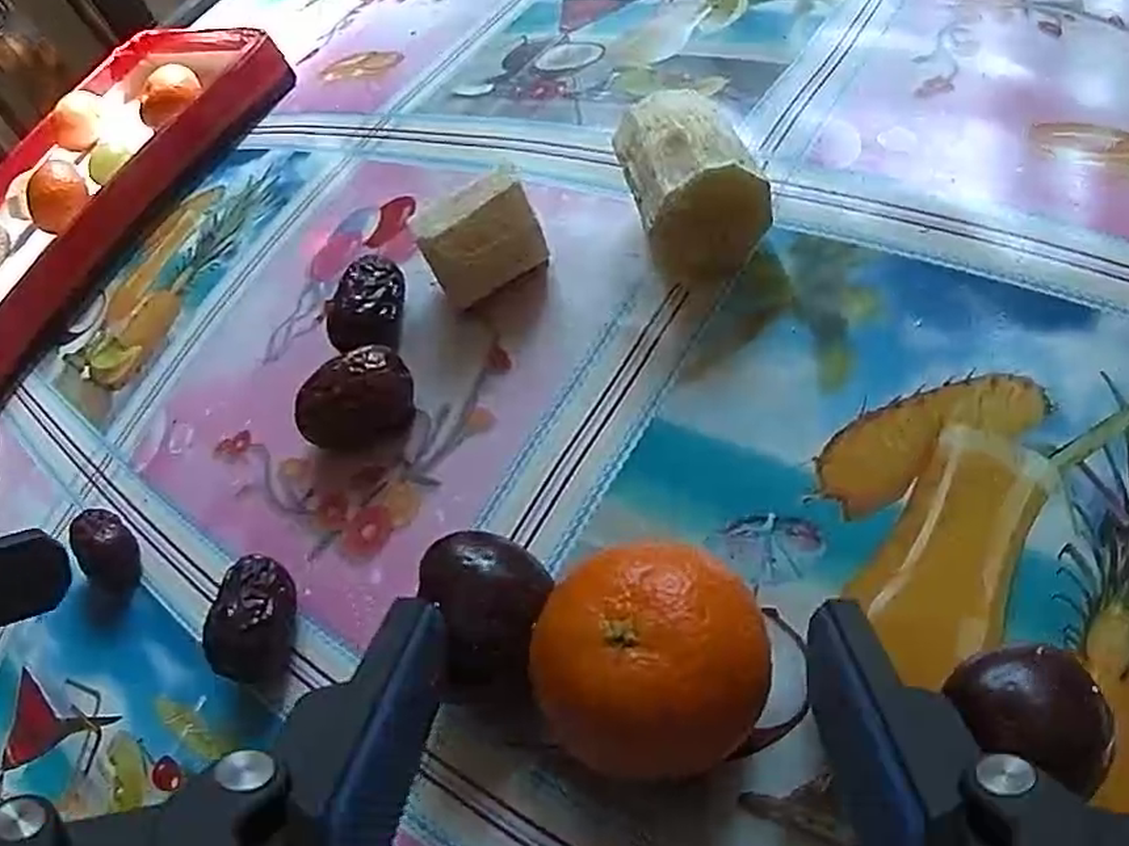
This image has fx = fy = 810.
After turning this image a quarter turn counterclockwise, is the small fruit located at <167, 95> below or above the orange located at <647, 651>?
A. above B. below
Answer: B. below
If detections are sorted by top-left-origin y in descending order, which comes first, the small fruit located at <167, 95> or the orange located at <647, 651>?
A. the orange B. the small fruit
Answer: A. the orange
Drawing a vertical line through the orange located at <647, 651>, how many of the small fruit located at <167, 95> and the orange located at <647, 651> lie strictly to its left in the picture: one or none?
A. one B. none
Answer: A. one
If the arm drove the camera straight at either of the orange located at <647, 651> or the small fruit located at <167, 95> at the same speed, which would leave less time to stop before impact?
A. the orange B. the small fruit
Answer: A. the orange
